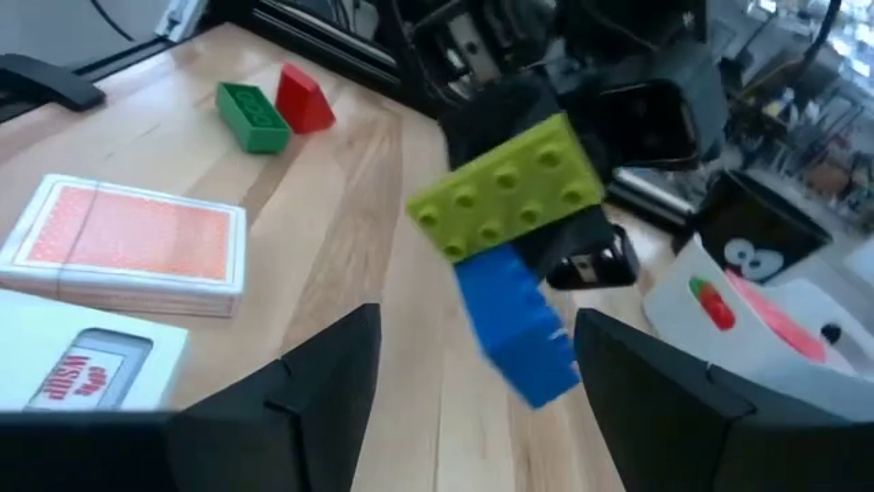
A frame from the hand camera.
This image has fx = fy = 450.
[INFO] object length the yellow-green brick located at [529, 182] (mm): 61
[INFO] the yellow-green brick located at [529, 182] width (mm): 31
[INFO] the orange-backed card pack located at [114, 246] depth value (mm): 200
